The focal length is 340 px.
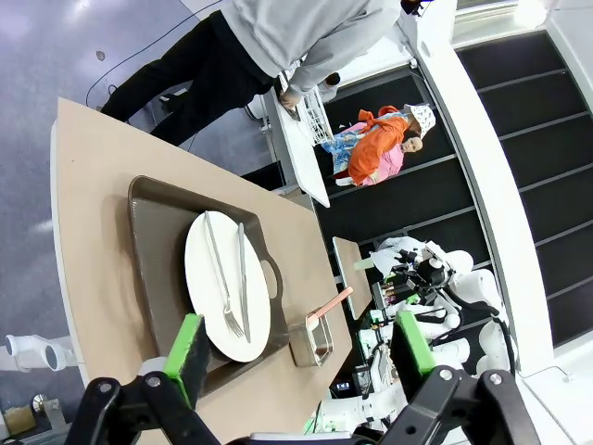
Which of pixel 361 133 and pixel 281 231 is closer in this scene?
pixel 281 231

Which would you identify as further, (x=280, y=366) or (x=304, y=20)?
(x=304, y=20)

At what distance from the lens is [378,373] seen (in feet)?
7.467

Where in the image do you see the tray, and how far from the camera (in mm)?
(152, 251), 413 mm

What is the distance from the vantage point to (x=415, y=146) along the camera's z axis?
9.413 feet

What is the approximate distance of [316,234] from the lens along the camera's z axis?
131.8 cm

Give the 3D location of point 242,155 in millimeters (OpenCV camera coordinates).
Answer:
(-471, -639, 2893)

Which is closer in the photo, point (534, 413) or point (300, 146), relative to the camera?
point (300, 146)

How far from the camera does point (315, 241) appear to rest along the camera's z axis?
126.0 cm

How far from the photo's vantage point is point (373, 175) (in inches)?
90.17

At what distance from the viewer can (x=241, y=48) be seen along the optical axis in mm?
1012

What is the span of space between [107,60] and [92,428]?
204.4cm

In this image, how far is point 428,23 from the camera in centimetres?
385.9

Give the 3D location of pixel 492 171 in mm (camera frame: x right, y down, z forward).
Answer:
(2720, -774, 4069)

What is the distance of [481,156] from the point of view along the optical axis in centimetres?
413.0

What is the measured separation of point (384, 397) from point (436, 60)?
4.930 m

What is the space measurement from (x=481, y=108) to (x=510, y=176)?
1.067m

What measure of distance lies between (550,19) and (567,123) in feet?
5.768
